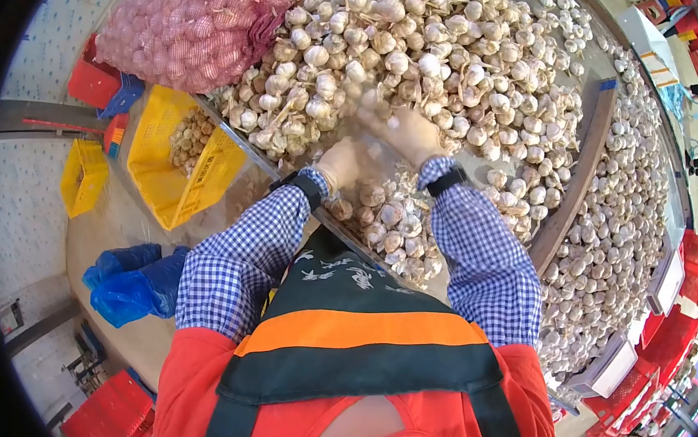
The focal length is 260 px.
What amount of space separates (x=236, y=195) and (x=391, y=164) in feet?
4.716

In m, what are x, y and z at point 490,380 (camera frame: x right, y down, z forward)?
(0.126, 0.152, 0.175)

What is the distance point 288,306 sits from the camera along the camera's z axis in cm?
24.3

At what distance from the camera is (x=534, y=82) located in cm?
40.9

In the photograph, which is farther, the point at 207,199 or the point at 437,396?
the point at 207,199

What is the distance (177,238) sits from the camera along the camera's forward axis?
7.141 feet

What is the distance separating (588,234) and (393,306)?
25.43 inches

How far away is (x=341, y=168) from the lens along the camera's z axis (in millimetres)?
430

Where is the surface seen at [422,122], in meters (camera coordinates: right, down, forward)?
(0.125, -0.167, 0.412)

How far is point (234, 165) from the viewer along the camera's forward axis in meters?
1.037

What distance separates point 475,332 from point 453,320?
28mm

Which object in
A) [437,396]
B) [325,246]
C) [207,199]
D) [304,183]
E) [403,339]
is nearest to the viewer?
[437,396]

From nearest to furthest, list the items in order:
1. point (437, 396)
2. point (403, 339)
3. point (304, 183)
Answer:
point (437, 396), point (403, 339), point (304, 183)

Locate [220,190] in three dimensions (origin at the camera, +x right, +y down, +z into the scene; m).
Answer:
(-0.625, -0.130, 1.119)

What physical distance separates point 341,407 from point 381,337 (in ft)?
0.253

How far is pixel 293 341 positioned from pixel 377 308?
0.312ft

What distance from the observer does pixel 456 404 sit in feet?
0.524

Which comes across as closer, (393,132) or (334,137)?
(393,132)

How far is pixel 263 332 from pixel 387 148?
43.1 centimetres

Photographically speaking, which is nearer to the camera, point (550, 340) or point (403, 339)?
point (403, 339)

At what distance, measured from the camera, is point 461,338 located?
22.1 cm

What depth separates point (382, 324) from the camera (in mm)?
231

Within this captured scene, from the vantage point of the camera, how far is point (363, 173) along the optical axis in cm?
51.9
